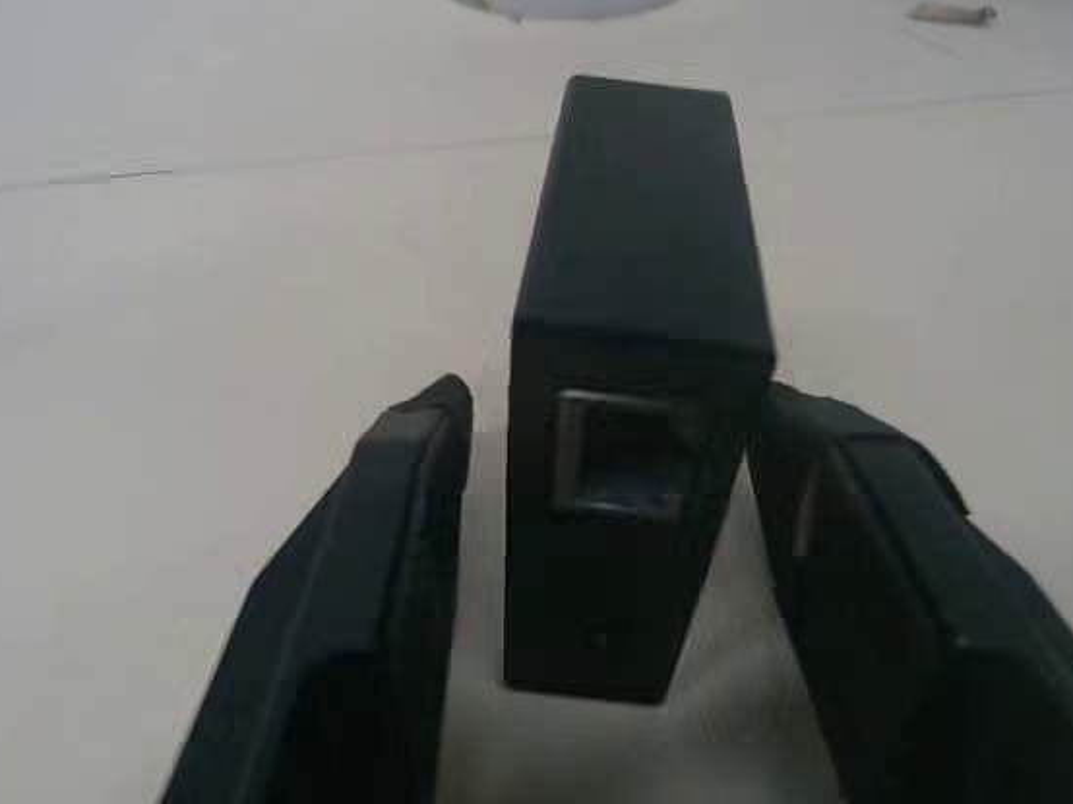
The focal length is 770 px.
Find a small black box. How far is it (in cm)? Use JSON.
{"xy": [640, 369], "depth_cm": 7.1}
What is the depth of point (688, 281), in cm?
7.7
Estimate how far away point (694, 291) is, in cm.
7.6
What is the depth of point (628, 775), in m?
0.088
